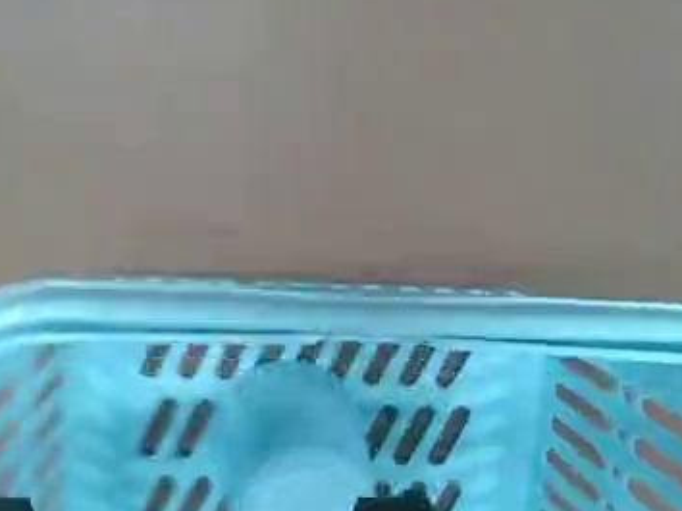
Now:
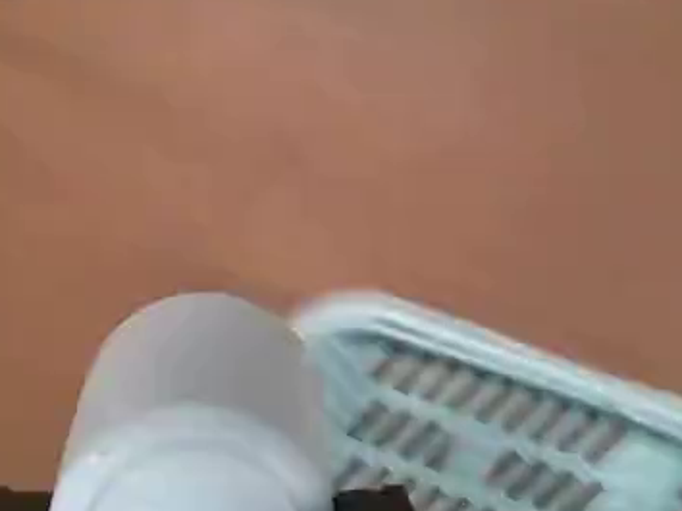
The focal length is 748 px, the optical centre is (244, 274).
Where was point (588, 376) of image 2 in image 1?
[377, 308]
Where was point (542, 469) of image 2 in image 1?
[393, 414]
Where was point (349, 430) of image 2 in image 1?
[140, 447]
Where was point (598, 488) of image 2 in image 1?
[463, 414]
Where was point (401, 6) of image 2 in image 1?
out of view
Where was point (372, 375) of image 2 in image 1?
[146, 368]
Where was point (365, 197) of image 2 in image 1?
[57, 139]
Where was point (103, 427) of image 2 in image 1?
moved
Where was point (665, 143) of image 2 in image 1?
out of view
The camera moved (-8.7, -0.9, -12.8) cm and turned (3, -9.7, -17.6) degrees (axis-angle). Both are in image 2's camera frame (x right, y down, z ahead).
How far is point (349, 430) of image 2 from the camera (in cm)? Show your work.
Match in image 1: (140, 447)
Lens distortion: small
Corrected for the turn = (140, 447) rotated by (-3, 9.7, 17.6) degrees = (212, 465)
Shift in x = 212 - 349 = -137 px
Pixels from centre = 212 - 244 = -32 px
Depth = (focal length * move right - pixels from centre * move ahead) / shift = (748 * (-8.7) - (-32) * (-12.8)) / (-137) = (-6507.6 - 409.6) / (-137) = -6917.2 / (-137) = 50.5 cm
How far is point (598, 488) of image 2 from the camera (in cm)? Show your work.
Match in image 1: (463, 414)
Lens distortion: small
Corrected for the turn = (463, 414) rotated by (-3, 9.7, 17.6) degrees = (547, 549)
Shift in y = 549 - 488 = 61 px
Pixels from centre = 549 - 274 = 275 px
Depth = (focal length * move down - pixels from centre * move ahead) / shift = (748 * (-0.9) - 275 * (-12.8)) / 61 = (-673.2 - (-3520)) / 61 = 2846.8 / 61 = 46.7 cm
